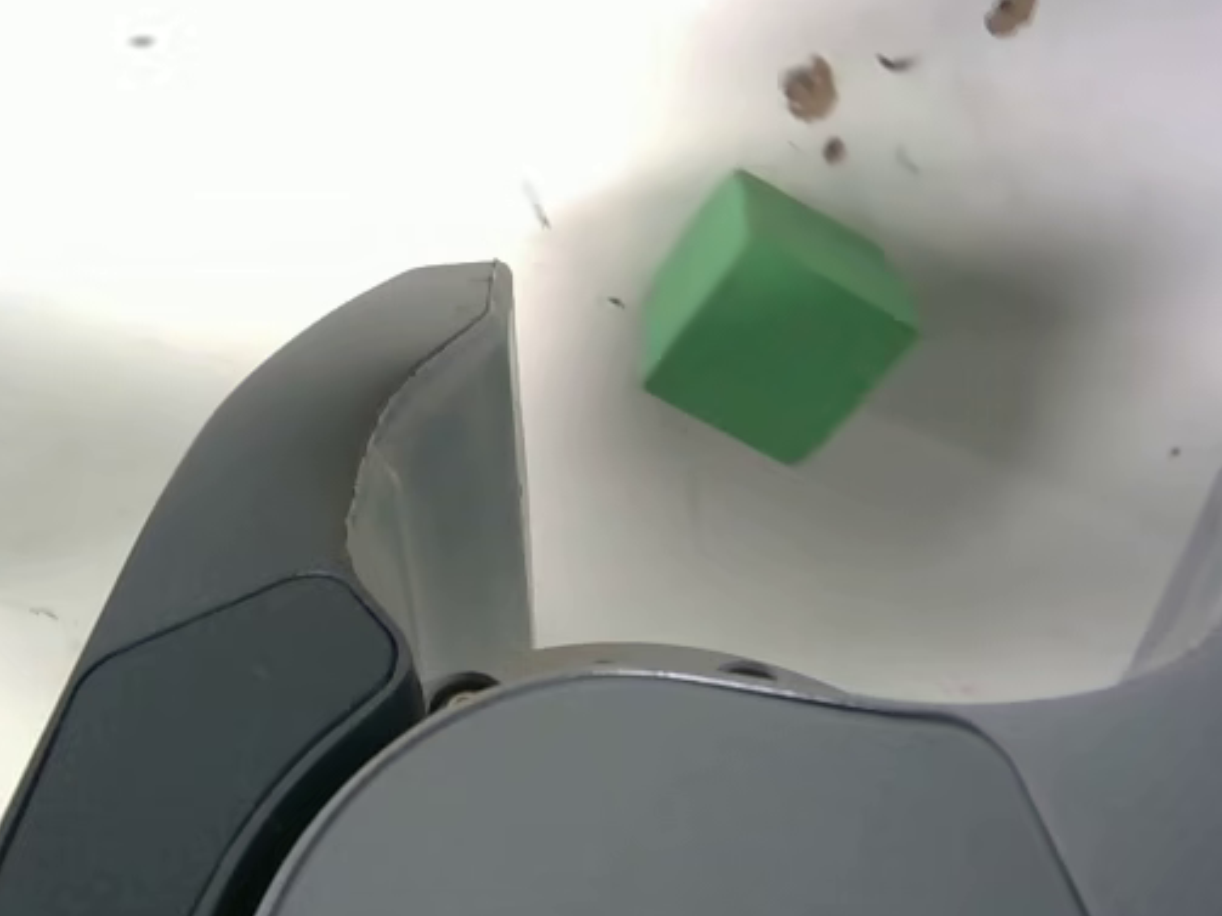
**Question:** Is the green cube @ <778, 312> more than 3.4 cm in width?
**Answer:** yep

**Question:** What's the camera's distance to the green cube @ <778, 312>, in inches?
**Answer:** 7.2 in

